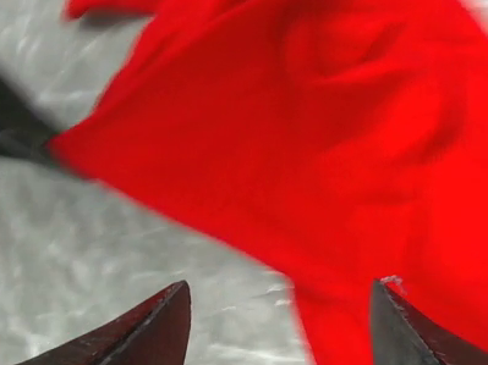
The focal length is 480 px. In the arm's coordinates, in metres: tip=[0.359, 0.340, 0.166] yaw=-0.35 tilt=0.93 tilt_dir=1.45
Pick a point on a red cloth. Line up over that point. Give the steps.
Red cloth: at (313, 108)
Going straight down, the gripper lands at: (357, 269)
Error right in the picture ≈ -0.025 m
Error up in the picture ≈ 0.096 m
Picture right, in the arm's axes = (cos(yaw), sin(yaw)) = (cos(-0.35), sin(-0.35)) = (0.939, -0.343)
Picture up, in the arm's axes = (-sin(yaw), cos(yaw)) = (0.343, 0.939)
Move = error right × picture right + error up × picture up = -0.025 × (0.939, -0.343) + 0.096 × (0.343, 0.939) = (0.009, 0.099) m
New position = tip + move = (0.359, 0.340) + (0.009, 0.099) = (0.368, 0.439) m
Distance to move = √(0.009² + 0.099²) = 0.099 m
Lined up before moving (within 0.02 m)? 0.099 ≥ 0.02, so no
